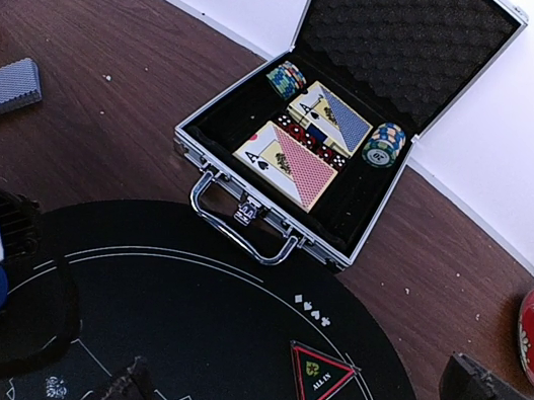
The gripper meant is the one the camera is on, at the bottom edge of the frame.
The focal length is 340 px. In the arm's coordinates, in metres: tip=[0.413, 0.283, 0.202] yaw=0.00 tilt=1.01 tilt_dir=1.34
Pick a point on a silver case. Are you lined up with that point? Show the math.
Silver case: at (215, 171)
Spot straight below the gripper: (221, 386)
Error right in the picture ~ -0.024 m
Error up in the picture ~ 0.181 m
Picture right, in the arm's axes = (cos(yaw), sin(yaw)) = (cos(0.00), sin(0.00)) = (1.000, 0.000)
Picture up, in the arm's axes = (-sin(yaw), cos(yaw)) = (0.000, 1.000)
Move = error right * picture right + error up * picture up = -0.024 * (1.000, 0.000) + 0.181 * (0.000, 1.000) = (-0.024, 0.181) m
New position = tip + move = (0.413, 0.283) + (-0.024, 0.181) = (0.389, 0.464) m
Length of the move = sqrt((-0.024)**2 + 0.181**2) = 0.183 m
Lined up (within 0.02 m)? 0.183 >= 0.02, so no
